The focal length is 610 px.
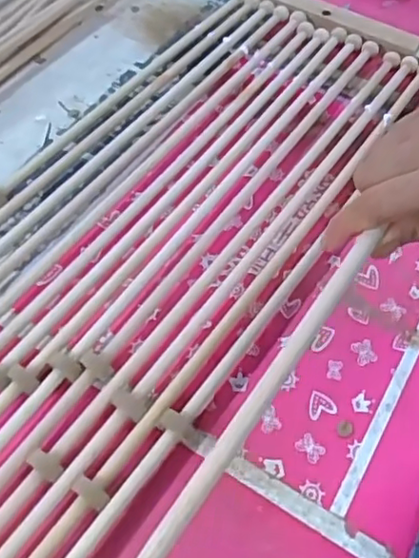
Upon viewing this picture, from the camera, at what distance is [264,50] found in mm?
621

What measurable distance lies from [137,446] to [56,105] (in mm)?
355

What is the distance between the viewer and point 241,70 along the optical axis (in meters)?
0.613

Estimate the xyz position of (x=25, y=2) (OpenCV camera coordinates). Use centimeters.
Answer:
(-21.5, -32.4, 69.7)

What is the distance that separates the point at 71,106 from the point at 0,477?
0.349 m

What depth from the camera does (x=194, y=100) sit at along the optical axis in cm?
60.3

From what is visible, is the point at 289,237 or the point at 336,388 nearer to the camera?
the point at 336,388

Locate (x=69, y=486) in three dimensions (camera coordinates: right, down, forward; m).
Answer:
(-0.085, 0.126, 0.420)

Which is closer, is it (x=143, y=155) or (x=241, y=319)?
(x=241, y=319)

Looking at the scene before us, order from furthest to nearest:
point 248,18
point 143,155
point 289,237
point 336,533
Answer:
point 248,18
point 143,155
point 289,237
point 336,533

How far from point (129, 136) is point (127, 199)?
75mm

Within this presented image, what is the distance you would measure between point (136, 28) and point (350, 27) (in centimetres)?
24.2

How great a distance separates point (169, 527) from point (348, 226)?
168 mm

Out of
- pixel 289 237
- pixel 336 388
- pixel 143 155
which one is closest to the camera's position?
pixel 336 388

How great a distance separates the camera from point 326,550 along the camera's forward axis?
1.325ft

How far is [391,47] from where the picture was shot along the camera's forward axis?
60.7cm

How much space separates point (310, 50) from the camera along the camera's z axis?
0.620 metres

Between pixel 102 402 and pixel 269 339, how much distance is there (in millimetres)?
127

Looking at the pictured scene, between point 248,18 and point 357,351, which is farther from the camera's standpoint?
point 248,18

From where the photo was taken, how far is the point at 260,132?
1.866 feet

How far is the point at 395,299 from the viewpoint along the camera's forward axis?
18.91 inches

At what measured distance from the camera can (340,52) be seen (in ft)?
2.011

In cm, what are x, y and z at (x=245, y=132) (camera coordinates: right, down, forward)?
(3.4, -14.1, 57.0)
